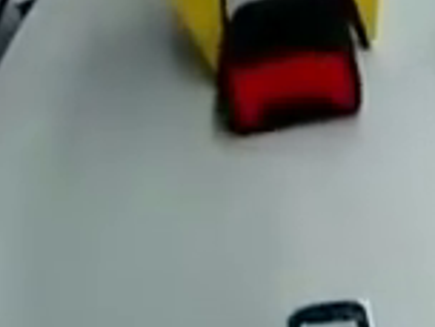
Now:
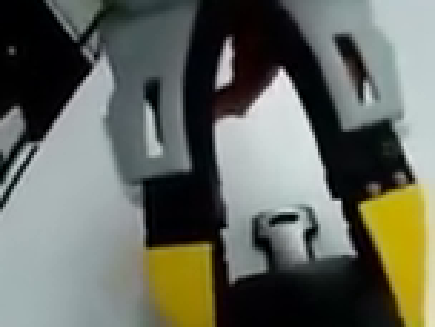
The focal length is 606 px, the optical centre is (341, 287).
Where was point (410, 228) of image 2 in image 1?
out of view
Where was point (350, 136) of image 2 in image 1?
out of view
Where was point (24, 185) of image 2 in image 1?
out of view
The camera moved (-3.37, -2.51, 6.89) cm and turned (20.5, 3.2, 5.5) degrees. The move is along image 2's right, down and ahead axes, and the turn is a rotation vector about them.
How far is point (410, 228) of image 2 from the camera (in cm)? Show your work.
Match in image 1: out of view, so can't triangulate
Depth ~ 17.8 cm
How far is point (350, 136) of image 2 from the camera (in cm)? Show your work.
Match in image 1: out of view, so can't triangulate
Depth ~ 17.8 cm
